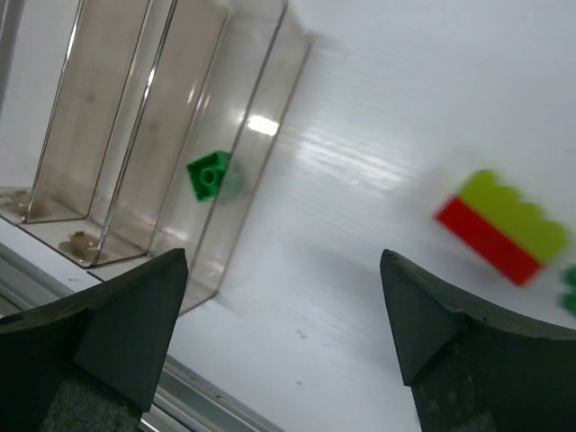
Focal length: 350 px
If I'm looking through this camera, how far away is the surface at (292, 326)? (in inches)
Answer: 11.1
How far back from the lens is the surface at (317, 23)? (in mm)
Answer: 263
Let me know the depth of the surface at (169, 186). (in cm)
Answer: 31.0
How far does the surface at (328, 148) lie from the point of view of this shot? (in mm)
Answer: 265
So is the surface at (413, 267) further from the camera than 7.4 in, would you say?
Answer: no
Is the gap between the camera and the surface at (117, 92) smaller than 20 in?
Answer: yes
